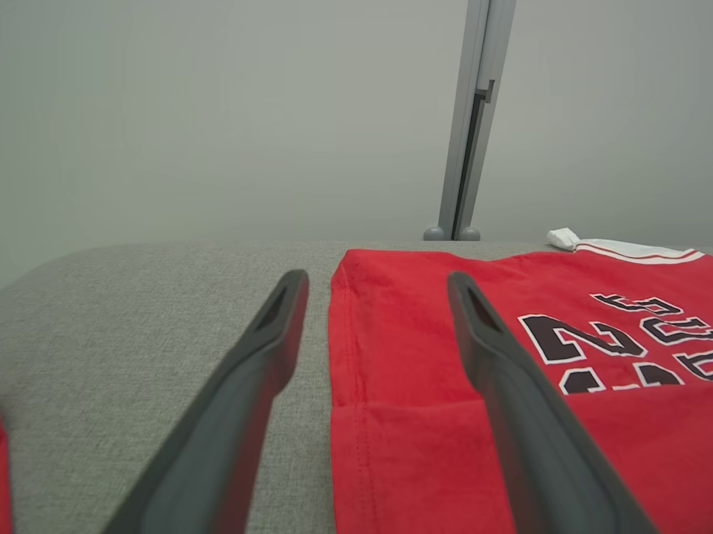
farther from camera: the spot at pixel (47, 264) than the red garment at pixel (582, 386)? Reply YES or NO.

YES

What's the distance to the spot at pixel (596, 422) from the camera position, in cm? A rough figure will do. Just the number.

19

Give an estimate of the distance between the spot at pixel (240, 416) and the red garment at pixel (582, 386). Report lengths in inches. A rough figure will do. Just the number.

9

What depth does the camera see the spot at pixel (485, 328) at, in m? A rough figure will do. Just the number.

0.08

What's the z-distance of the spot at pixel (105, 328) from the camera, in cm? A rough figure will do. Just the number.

29

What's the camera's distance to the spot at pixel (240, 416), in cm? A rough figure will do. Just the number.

7

